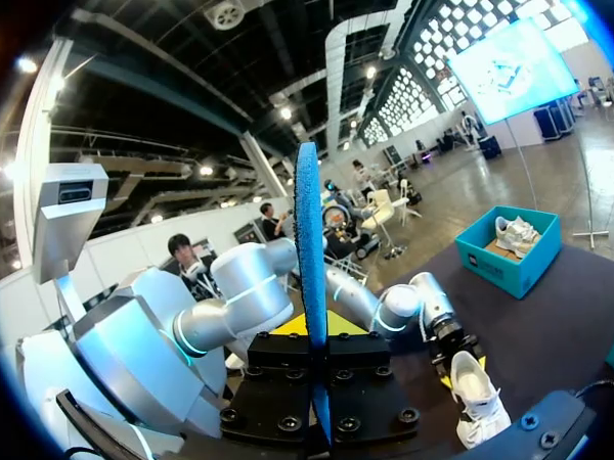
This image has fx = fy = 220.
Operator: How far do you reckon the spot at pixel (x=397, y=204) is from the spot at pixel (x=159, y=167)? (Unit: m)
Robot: 5.458 m
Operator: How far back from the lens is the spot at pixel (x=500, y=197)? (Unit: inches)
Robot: 88.8 in
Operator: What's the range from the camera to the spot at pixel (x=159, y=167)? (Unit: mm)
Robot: 4206 mm
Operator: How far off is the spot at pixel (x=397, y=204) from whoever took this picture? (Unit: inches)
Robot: 150.0 in
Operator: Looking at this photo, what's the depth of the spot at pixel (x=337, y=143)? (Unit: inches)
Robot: 279.0 in
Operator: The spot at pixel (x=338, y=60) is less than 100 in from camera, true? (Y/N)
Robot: N
